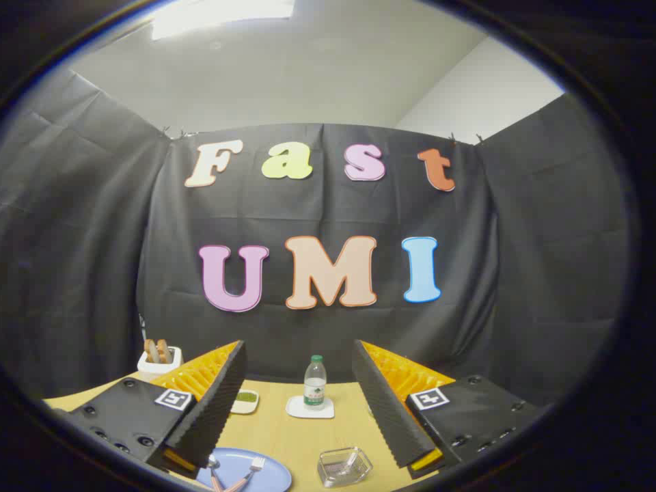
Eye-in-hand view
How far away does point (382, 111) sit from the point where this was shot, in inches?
about 86.5 inches
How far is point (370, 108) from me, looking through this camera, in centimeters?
about 215.9 centimeters
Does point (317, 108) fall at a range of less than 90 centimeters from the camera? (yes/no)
no
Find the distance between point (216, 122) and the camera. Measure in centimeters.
about 206.6 centimeters
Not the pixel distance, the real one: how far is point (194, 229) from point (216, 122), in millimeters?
about 2164 millimeters
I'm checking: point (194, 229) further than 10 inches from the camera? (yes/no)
yes
